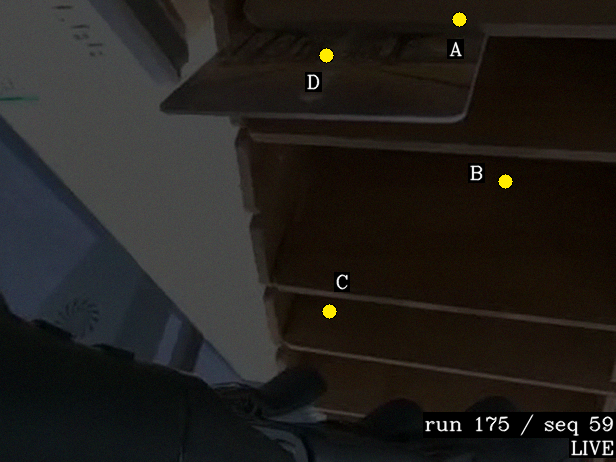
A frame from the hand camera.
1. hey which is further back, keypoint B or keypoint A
keypoint B
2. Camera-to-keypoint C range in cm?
21.1
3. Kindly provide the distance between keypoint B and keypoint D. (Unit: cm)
8.6
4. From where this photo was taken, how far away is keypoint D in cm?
13.5
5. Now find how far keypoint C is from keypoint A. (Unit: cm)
10.4
